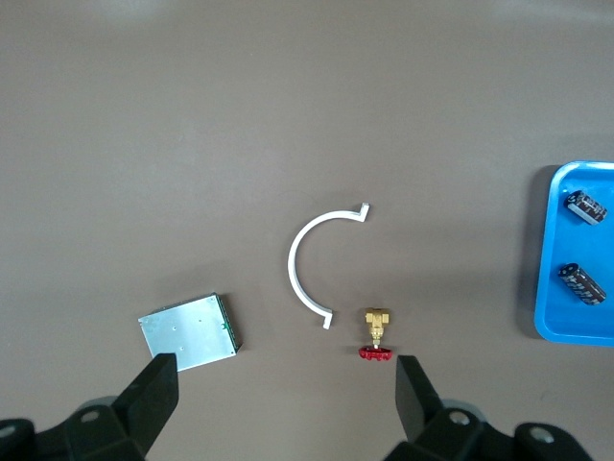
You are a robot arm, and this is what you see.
gripper-frame vertical shift to the white curved clip - 5.5 cm up
TCP lateral offset to the white curved clip - 8.1 cm to the right
the white curved clip offset from the jaw tips along pointing direction - 38.6 cm
